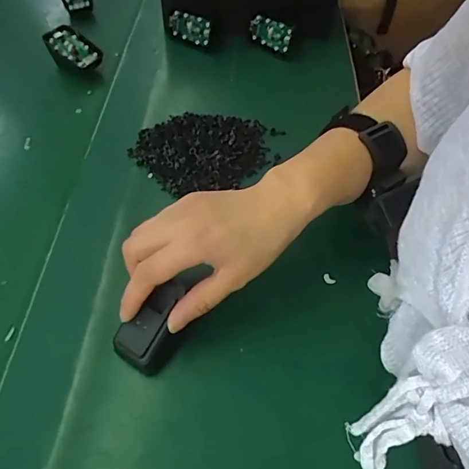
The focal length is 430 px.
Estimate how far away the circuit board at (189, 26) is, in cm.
57.4
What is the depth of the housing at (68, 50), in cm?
54.9
